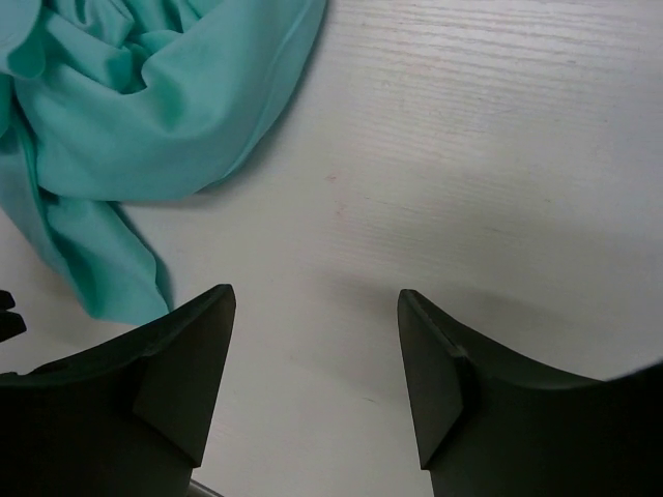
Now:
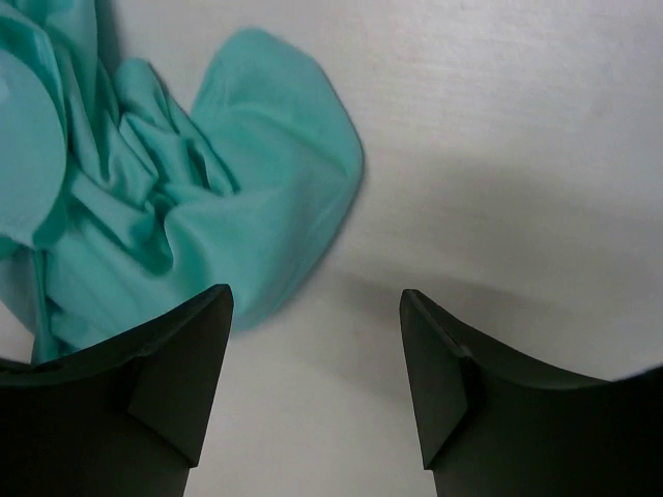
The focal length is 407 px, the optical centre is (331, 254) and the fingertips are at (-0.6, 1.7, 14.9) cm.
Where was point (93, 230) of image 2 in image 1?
[70, 71]
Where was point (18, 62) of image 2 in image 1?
out of view
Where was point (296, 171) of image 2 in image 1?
out of view
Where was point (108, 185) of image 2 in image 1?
[84, 26]
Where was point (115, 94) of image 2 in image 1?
out of view
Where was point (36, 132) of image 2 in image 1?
out of view
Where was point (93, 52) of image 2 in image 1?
out of view
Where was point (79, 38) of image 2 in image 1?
out of view
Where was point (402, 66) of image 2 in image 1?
out of view
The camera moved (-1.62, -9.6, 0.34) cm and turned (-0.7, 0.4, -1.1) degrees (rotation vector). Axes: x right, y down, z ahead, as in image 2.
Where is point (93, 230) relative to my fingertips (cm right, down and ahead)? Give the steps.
In image 1: (70, 71)
Lens distortion: small
With the camera's turn undone = (70, 71) rotated by (0.7, -0.4, 1.1) degrees = (68, 59)
Parallax in y = 59 − 230 = -171 px
Pixels from centre = 59 − 254 = -195 px
Depth = (focal length × move down − pixels from centre × move ahead) / parallax = (407 × (-9.6) − (-195) × 0.34) / (-171) = (-3907.2 − (-66.3)) / (-171) = -3840.9 / (-171) = 22.5 cm
Right of the camera ≈ -13.3 cm
Down from the camera ≈ -1.4 cm
Offset = (right, down, depth) − fingertips = (-13.3, -1.4, 22.5) − (-0.6, 1.7, 14.9) = (-12.7, -3.1, 7.6) cm
Would the fingertips close on that exact spot? no
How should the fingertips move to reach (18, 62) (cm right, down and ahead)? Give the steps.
In image 1: out of view, so can't triangulate
Depth by eye ≈ 20.8 cm
Right of the camera ≈ -16.2 cm
Down from the camera ≈ -10.0 cm
Offset = (right, down, depth) − fingertips = (-16.2, -10.0, 20.8) − (-0.6, 1.7, 14.9) = (-15.6, -11.7, 5.9) cm
Would the fingertips close on that exact spot? no
